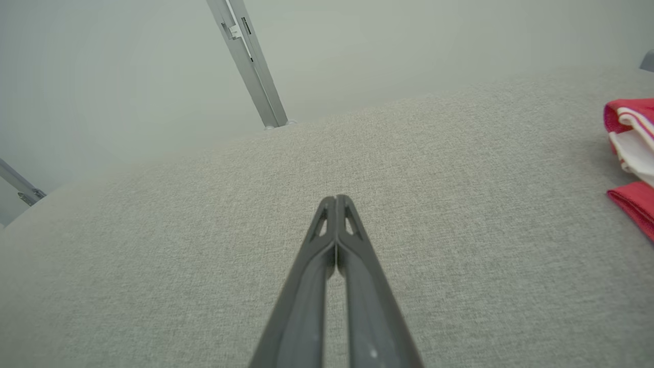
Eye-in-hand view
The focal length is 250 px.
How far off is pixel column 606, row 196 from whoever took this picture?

7 inches, roughly.

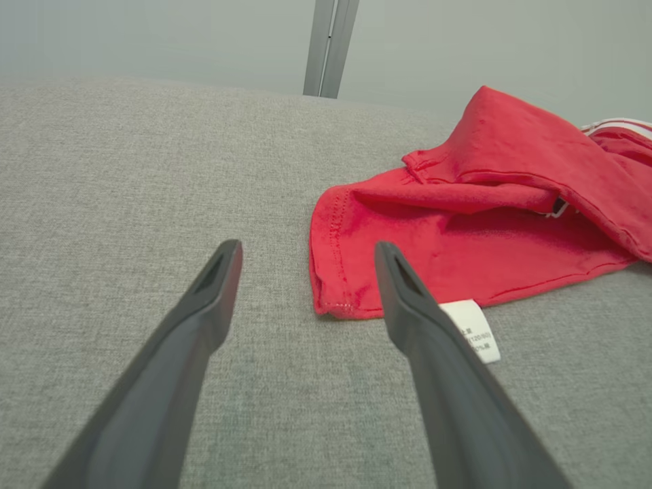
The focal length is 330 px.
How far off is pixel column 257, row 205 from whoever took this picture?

8 inches, roughly.

